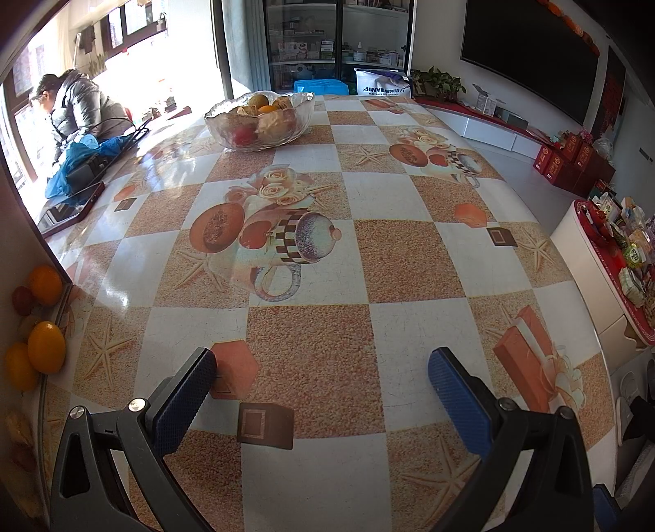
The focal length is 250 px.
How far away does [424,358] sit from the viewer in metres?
0.112

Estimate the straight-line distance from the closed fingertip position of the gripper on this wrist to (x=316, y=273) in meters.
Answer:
0.040

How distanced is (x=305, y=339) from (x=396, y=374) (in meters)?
0.047

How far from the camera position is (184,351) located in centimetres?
11.3

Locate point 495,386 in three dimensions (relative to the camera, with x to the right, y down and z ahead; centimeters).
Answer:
(9.1, 5.6, 10.0)

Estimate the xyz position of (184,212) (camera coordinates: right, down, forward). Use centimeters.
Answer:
(-11.1, -5.4, 17.8)

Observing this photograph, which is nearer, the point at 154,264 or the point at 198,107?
the point at 154,264

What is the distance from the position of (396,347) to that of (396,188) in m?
0.136

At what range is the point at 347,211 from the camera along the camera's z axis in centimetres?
17.5

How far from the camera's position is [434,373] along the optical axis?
101mm

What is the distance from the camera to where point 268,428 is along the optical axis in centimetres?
9.4

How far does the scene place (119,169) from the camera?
254mm

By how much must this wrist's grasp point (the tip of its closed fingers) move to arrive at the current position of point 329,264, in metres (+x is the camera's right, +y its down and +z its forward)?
(0.005, -0.043, 0.016)

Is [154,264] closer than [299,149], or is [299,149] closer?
[154,264]

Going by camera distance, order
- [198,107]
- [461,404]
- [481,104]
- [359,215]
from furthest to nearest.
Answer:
[481,104]
[198,107]
[359,215]
[461,404]

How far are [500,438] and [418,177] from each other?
21.3 cm

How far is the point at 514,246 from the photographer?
6.01 inches

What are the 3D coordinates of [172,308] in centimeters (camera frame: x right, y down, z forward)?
(-8.7, 1.7, 12.7)

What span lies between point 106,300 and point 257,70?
1473mm

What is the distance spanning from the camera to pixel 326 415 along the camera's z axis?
3.85 inches

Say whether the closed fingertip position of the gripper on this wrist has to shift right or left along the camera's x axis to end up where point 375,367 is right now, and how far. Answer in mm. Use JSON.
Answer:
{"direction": "right", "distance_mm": 25}

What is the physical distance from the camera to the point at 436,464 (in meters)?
0.081

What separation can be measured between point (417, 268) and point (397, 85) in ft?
5.019

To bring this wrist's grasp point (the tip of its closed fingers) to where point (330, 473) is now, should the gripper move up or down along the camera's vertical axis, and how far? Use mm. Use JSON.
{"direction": "down", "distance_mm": 46}

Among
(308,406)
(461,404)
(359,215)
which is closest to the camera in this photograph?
(461,404)

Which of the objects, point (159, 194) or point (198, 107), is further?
point (198, 107)

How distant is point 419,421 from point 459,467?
3.4 cm
